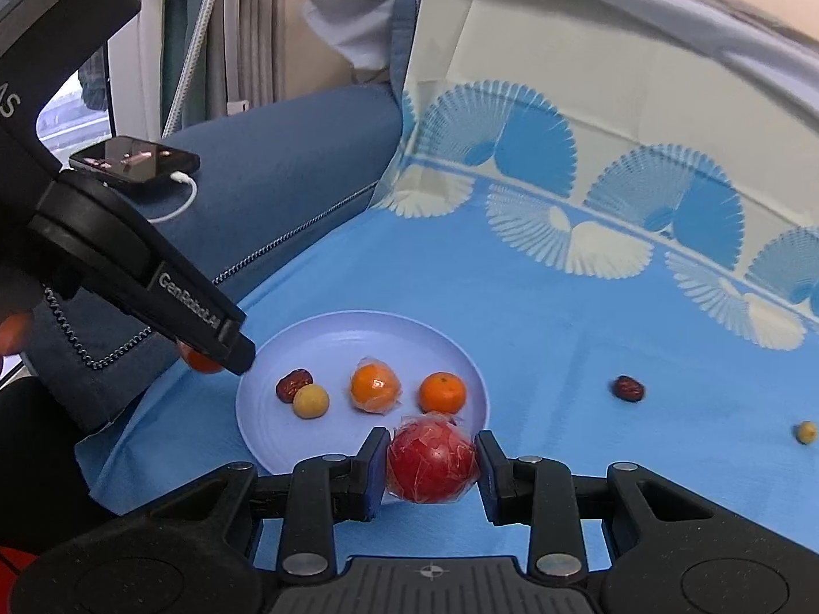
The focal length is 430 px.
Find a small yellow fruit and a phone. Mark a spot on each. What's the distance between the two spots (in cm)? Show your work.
Small yellow fruit: pixel (310, 403), depth ~ 32.1 cm
Phone: pixel (121, 161), depth ~ 30.5 cm
Difference in the image plane ~ 29.8 cm
Depth difference = 32.1 - 30.5 = 1.6 cm
Straight-line distance = sqrt(difference in the image plane**2 + depth difference**2) = sqrt(29.8**2 + 1.6**2) = 29.8 cm
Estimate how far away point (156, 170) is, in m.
0.301
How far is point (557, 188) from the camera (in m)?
0.640
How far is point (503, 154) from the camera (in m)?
0.641
